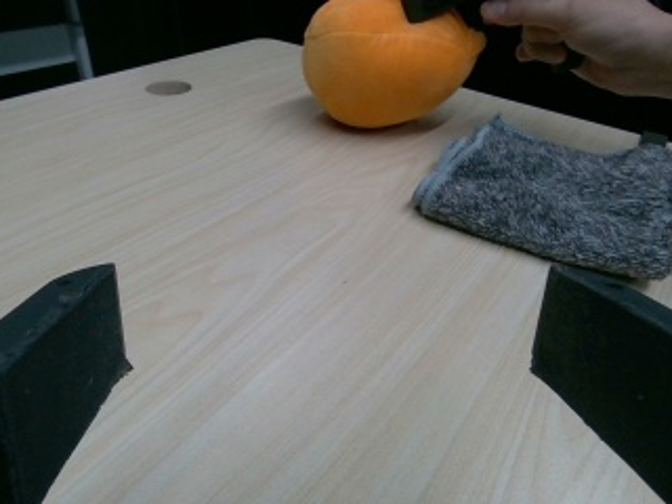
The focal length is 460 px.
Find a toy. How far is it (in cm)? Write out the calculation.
Position in the image: (389, 61)
Edges: (303, 64), (473, 64)
Span in the image = 473 − 303 = 170 px
Actual span ≈ 14.6 cm
Distance from the camera = focal length × actual span ÷ span in the image = 460 × 14.6 ÷ 170 = 39.5 cm
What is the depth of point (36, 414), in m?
0.065
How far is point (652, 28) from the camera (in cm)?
31.5
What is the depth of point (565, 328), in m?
0.086
